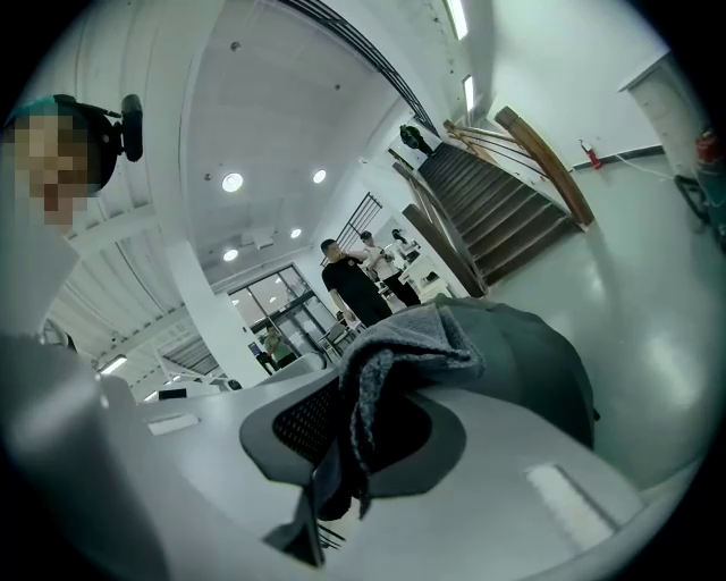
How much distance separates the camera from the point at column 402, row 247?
Roughly 403.5 cm.
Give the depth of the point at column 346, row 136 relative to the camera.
Roughly 484.4 cm.
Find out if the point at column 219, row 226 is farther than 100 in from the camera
Yes.
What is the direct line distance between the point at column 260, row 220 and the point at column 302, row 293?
Roughly 371.7 cm.
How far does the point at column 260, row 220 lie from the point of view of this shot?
Roughly 563.0 cm.
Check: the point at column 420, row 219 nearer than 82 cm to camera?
No.
